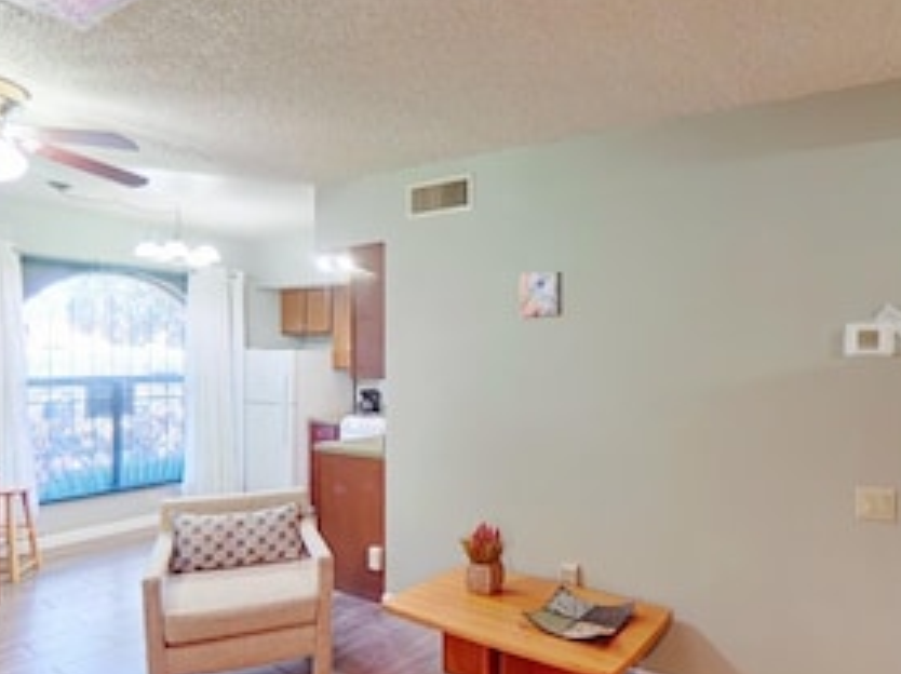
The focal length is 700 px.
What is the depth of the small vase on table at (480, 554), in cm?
310.7
